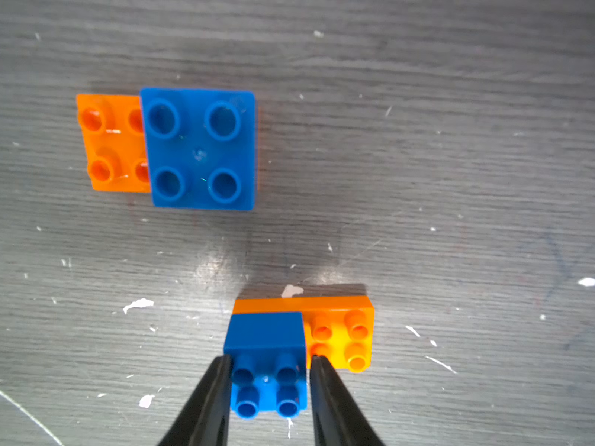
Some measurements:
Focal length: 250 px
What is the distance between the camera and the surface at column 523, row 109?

9.8 centimeters

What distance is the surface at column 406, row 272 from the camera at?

11.7 centimeters

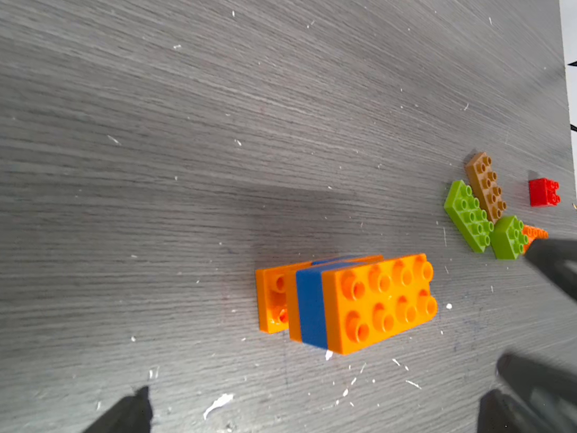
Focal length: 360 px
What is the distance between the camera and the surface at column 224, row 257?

19.0 centimeters

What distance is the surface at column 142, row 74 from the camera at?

17.6 centimeters

